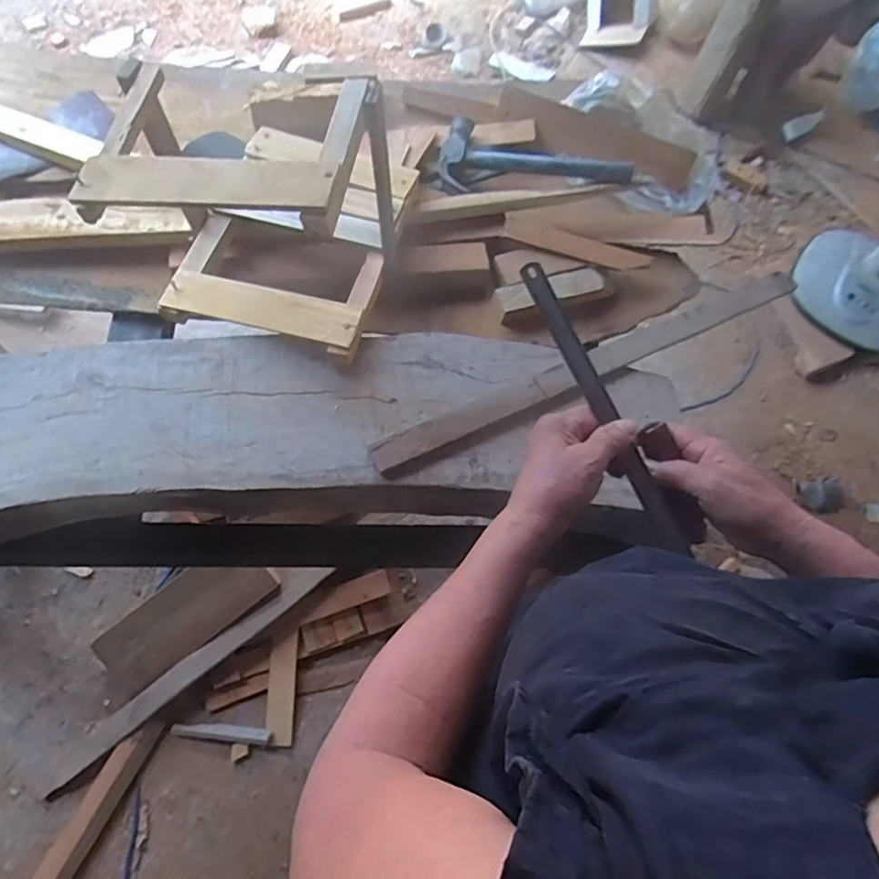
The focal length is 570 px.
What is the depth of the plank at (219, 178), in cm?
42.2
